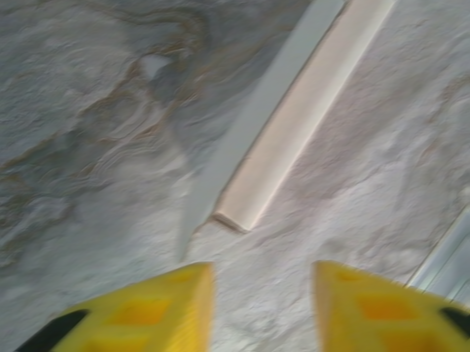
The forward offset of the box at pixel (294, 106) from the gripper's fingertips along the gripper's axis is 52mm.
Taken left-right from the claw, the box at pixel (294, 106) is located 13mm right.
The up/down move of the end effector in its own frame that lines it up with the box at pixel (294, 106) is 38mm up.
